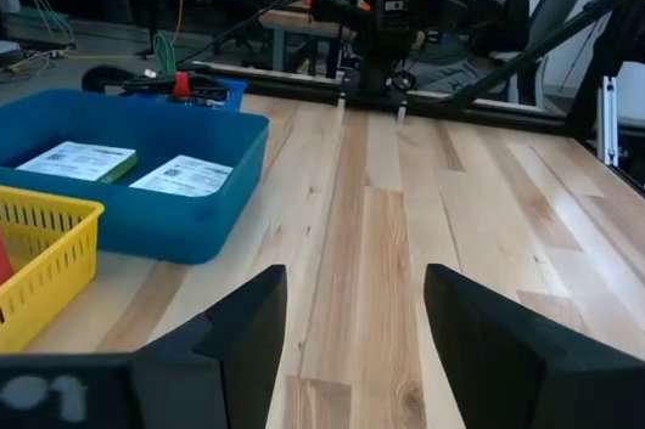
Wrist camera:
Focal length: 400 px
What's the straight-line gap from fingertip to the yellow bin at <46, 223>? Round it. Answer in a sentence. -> I'd put it at 0.28 m.
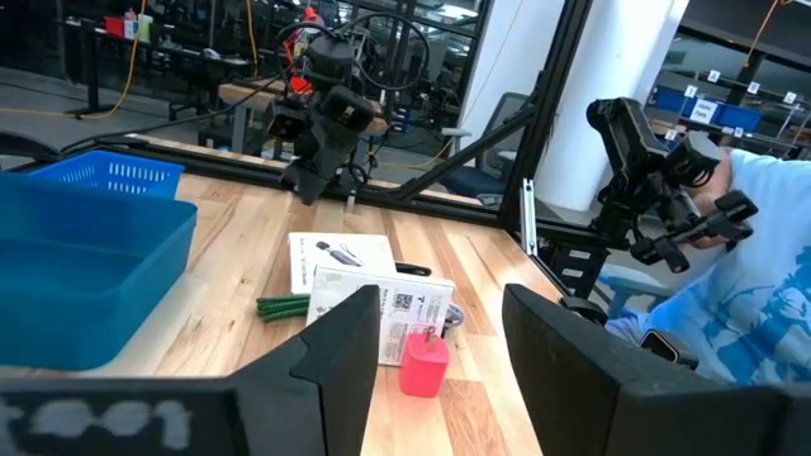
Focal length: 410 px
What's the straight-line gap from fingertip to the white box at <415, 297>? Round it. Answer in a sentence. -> I'd put it at 0.22 m.
